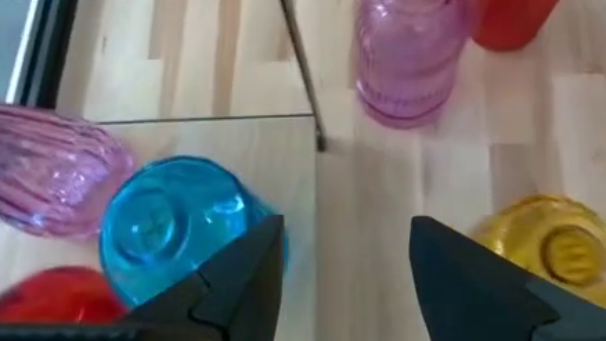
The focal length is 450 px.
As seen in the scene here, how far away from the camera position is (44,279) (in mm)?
216

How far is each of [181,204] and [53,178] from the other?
0.099m

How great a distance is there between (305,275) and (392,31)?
135mm

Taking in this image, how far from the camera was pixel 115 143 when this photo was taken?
0.259m

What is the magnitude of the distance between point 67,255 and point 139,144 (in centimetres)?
7.6

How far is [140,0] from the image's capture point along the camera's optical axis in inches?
14.21

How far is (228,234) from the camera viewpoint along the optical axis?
6.20 inches

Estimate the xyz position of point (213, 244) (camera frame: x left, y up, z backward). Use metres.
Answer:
(0.030, -0.025, -0.155)

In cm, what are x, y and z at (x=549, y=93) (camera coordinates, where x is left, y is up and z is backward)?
(-16.6, 5.2, -29.4)

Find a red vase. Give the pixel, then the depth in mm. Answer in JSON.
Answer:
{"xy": [49, 297], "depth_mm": 207}

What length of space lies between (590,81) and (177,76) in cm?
29.0

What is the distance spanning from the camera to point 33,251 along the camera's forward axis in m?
0.269

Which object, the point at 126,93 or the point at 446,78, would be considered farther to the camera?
the point at 126,93

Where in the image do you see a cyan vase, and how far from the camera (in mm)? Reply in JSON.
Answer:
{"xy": [173, 216], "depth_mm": 155}

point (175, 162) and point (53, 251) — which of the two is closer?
point (175, 162)

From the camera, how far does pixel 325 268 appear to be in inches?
11.28

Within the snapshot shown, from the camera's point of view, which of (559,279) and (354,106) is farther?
(354,106)

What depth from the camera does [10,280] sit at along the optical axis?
10.47 inches

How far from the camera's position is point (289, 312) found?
0.788ft
